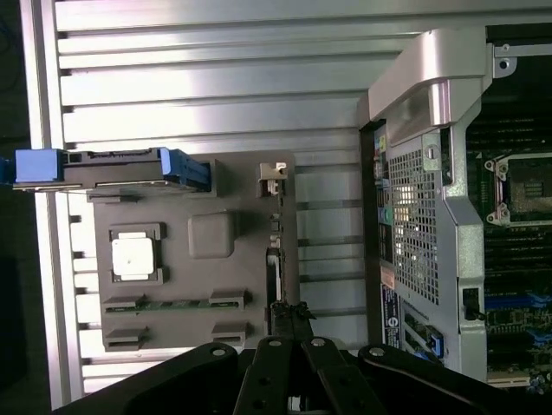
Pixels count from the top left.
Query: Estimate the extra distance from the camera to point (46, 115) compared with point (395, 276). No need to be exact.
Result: Depth difference is 5 cm.
